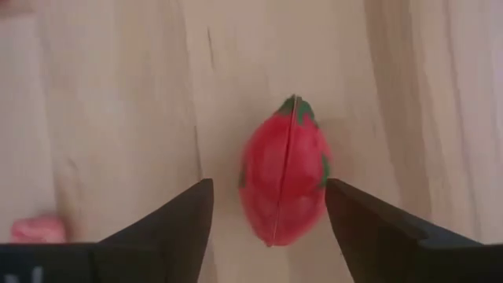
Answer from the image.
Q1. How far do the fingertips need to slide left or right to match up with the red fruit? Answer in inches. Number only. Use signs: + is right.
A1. +0.2

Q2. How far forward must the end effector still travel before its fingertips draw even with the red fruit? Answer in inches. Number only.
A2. 0.3

